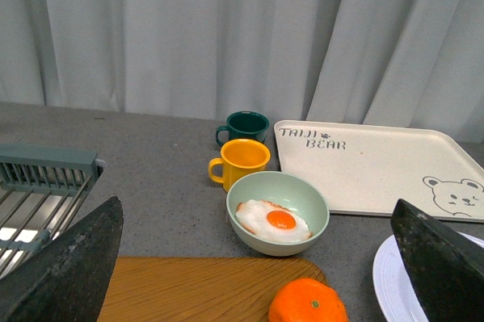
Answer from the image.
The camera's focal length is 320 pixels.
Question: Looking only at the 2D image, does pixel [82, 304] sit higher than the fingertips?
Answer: No.

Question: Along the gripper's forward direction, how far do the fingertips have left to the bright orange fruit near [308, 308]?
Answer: About 10.4 cm, forward only.

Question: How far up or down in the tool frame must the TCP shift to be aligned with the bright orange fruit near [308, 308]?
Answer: The TCP, moving up or down in the gripper's frame to center on the bright orange fruit near [308, 308], needs to go 20.3 cm down.

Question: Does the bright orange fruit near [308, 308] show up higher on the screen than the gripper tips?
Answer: No.

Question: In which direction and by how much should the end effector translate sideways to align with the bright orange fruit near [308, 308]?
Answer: For the bright orange fruit near [308, 308]: 6.7 cm to the right.

